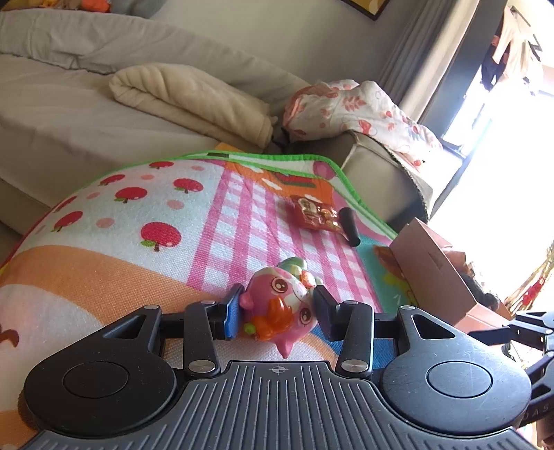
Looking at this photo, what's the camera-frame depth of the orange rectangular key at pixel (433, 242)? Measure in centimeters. This image doesn't seem to have an orange rectangular key in it.
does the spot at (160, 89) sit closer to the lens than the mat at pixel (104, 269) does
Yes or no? No.
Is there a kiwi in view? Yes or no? No.
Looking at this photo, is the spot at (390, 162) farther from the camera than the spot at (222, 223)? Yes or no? Yes.
